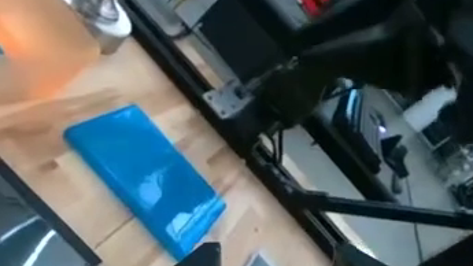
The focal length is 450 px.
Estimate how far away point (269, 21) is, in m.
0.983
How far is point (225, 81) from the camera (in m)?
0.862
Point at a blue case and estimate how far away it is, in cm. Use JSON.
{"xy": [146, 170], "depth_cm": 48.2}
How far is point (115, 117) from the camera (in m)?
0.504
